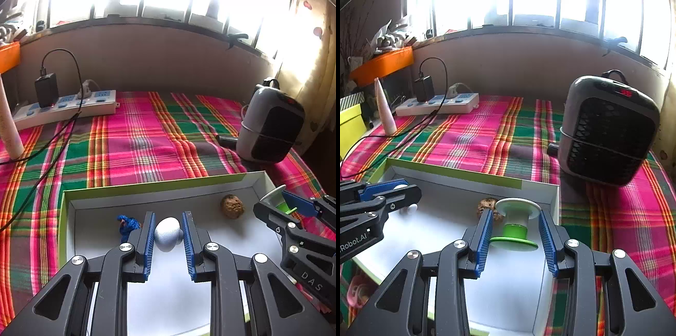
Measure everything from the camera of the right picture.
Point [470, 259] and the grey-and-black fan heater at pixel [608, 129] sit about 6 inches from each other.
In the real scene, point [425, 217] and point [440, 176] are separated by 2 inches, point to point.
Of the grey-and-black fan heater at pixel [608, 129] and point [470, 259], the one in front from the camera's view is point [470, 259].
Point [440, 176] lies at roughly 7 inches from the camera.
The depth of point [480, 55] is 16 inches.
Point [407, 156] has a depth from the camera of 9 inches.
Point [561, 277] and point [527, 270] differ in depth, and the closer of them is point [561, 277].
